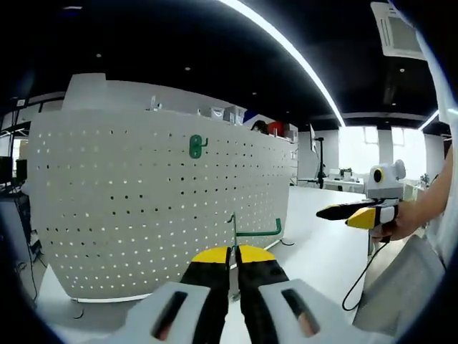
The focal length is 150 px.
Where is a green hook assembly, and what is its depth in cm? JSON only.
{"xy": [196, 145], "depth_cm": 27.8}
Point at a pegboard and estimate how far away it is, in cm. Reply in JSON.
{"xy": [126, 208], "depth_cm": 20.0}
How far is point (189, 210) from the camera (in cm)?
27.9
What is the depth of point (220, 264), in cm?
7.7
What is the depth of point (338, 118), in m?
3.525
